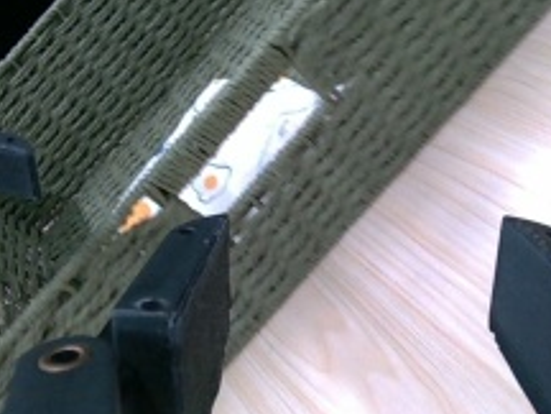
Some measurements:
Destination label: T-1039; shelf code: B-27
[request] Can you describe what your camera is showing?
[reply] A green woven basket sits on a pale wooden-looking surface, with a white item marked with orange partly visible through a gap in its side, and dark gripper parts are in the foreground.
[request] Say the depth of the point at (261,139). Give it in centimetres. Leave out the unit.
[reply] 35.1
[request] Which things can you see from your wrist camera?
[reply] I can see a green woven basket, something white with orange markings inside it, a pale wood-grain surface and dark gripper fingers.
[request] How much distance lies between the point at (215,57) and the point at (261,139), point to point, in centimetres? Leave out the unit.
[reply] 16.6
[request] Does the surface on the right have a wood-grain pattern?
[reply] Yes, it does.
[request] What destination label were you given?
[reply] The destination label is T-1039.
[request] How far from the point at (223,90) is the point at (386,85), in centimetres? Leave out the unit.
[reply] 9.0
